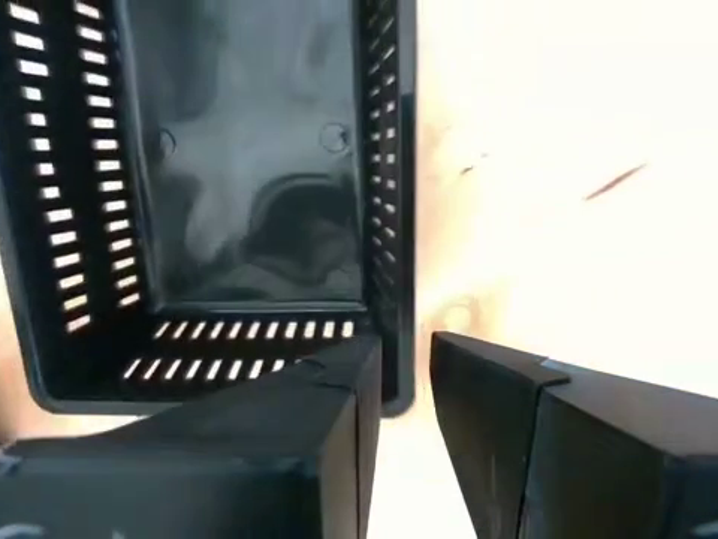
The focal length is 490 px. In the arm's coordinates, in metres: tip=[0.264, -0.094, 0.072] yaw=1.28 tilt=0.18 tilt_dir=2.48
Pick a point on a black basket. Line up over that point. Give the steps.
Black basket: at (193, 125)
Where the gripper would land: (371, 291)
Offset right in the image ≈ -0.064 m
Offset up in the image ≈ 0.060 m
Image right, in the arm's axes = (cos(yaw), sin(yaw)) = (cos(1.28), sin(1.28)) = (0.287, 0.958)
Image up, in the arm's axes = (-sin(yaw), cos(yaw)) = (-0.958, 0.287)
Move = offset right × image right + offset up × image up = -0.064 × (0.287, 0.958) + 0.060 × (-0.958, 0.287) = (-0.076, -0.044) m
New position = tip + move = (0.264, -0.094) + (-0.076, -0.044) = (0.188, -0.138) m
Distance to move = √((-0.076)² + (-0.044)²) = 0.088 m
Lined up before moving (within 0.02 m)? 0.088 ≥ 0.02, so no
